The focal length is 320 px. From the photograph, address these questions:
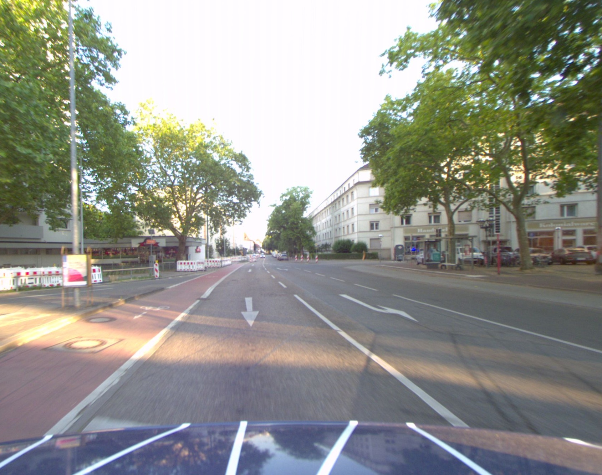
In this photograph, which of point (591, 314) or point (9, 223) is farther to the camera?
point (9, 223)

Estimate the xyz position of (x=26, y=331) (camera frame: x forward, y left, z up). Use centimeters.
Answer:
(579, 573, -195)

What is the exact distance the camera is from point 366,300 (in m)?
12.2

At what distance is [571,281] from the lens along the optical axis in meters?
17.6

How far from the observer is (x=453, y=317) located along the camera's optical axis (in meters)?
9.20

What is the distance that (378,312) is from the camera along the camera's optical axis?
9617 millimetres

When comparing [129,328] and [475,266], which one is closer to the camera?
[129,328]

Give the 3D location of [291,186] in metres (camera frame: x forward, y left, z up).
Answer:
(78.44, 2.84, 11.83)

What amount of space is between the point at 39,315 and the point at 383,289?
44.4 ft

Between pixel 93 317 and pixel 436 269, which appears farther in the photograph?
pixel 436 269

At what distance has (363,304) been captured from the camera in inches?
434

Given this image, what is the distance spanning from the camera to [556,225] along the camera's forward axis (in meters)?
45.8

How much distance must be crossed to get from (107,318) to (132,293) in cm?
519

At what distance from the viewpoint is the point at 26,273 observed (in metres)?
14.7

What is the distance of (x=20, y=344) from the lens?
4915mm

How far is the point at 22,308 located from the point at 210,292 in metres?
7.14

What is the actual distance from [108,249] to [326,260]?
1320 inches

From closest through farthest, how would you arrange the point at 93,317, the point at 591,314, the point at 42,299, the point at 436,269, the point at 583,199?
the point at 93,317 → the point at 591,314 → the point at 42,299 → the point at 436,269 → the point at 583,199

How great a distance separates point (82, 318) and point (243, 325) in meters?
4.10

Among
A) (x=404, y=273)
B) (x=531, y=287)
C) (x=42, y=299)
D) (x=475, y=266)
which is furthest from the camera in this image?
(x=475, y=266)

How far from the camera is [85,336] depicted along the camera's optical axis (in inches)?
241

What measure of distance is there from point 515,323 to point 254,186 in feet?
96.0

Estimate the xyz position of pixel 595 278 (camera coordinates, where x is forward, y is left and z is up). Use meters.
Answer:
(18.73, -14.12, -2.09)
